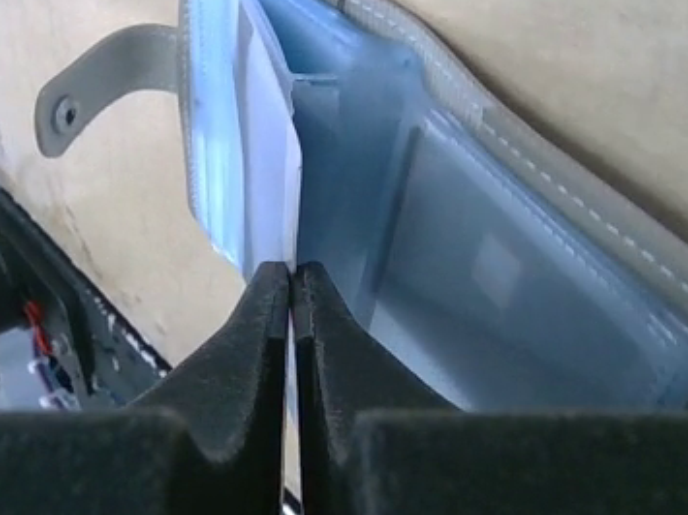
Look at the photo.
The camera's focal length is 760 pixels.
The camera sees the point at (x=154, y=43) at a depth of 20.3 centimetres.
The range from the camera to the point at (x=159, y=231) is 27.7 centimetres.
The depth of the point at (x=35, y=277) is 42.1 centimetres.
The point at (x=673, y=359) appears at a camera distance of 11.0 centimetres.
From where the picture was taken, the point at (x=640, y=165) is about 11.0 centimetres away.
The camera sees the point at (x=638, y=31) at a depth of 10.2 centimetres.
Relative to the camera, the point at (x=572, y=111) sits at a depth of 11.5 centimetres.
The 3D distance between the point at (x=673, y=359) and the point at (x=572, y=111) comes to 3.8 centimetres.
